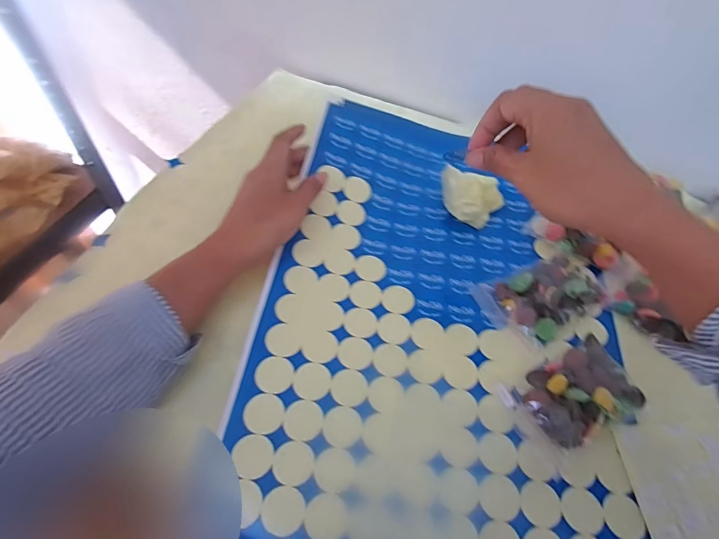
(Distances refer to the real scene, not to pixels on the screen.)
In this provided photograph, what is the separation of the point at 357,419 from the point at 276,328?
101 mm

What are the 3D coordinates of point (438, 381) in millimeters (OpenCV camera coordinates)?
(66, 93, 348)

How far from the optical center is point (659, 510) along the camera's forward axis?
0.297 meters

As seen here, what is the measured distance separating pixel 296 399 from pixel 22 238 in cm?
58.9

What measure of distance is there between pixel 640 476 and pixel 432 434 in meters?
0.159

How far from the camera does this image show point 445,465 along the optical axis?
1.019 feet

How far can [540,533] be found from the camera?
0.289 meters

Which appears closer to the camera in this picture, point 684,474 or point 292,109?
point 684,474

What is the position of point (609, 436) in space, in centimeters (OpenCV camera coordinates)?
(19.6, 13.1, 32.2)

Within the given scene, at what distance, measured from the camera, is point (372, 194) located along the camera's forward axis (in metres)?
0.456

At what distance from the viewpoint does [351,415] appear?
1.067ft

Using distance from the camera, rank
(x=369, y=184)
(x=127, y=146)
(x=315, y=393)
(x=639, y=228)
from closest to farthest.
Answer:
(x=639, y=228) < (x=315, y=393) < (x=369, y=184) < (x=127, y=146)

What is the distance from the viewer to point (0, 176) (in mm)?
662

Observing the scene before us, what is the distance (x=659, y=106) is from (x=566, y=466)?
2.141 feet

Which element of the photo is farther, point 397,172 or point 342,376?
point 397,172

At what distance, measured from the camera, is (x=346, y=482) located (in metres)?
0.302

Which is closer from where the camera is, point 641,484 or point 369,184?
point 641,484

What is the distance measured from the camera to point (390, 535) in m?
0.285

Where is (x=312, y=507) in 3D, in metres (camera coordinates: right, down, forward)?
(-0.032, 0.164, 0.292)

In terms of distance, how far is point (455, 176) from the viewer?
43.2 cm

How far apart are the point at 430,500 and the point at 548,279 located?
8.48 inches

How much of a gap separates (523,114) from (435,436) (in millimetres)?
240

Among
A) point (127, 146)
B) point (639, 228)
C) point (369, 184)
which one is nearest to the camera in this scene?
point (639, 228)
